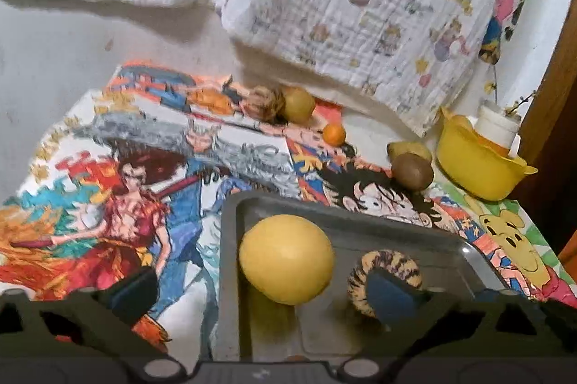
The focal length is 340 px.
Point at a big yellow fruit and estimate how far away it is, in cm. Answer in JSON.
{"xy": [285, 255], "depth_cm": 18.8}
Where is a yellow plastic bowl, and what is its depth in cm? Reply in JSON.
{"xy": [488, 174], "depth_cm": 47.6}
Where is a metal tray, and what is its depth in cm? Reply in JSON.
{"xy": [259, 329], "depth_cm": 19.2}
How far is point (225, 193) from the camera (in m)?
0.293
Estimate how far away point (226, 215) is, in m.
0.259
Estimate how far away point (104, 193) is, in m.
0.240
